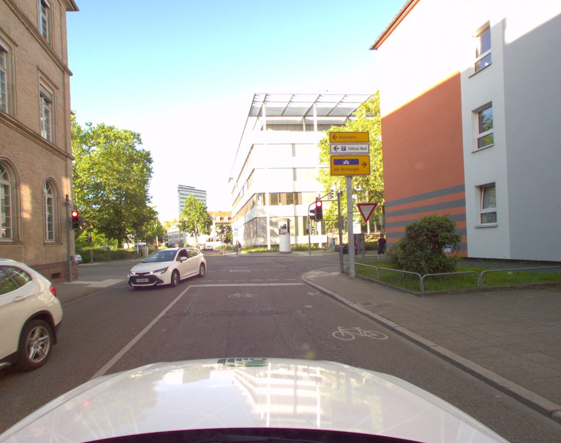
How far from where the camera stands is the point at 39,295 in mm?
3769

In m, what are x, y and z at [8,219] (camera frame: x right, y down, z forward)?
(-9.56, -0.10, 9.50)

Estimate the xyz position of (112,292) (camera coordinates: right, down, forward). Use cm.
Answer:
(-594, 248, 993)

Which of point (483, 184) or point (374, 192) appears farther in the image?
point (374, 192)

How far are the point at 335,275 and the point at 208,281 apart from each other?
16.9 feet

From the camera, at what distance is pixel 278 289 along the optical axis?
10133 millimetres

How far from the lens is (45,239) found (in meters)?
11.3

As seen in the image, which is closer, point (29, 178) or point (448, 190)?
point (29, 178)

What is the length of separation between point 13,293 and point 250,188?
48064 millimetres

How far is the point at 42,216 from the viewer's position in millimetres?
11078

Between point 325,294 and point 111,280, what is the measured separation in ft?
34.0

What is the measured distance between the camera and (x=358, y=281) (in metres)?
10.8

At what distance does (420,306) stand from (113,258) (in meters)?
34.1

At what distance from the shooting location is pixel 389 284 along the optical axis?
947 centimetres

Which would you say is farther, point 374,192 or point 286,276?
point 374,192

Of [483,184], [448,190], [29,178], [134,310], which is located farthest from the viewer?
[448,190]

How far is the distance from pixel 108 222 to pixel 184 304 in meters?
44.4

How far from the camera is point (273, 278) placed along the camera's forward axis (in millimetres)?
12833

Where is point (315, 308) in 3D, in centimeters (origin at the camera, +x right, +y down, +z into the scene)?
(79, 206, 738)

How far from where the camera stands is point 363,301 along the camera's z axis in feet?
25.6

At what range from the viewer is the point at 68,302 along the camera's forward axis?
14.5 ft

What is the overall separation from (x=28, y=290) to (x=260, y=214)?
43.7m

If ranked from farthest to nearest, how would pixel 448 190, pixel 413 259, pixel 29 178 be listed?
pixel 448 190, pixel 29 178, pixel 413 259
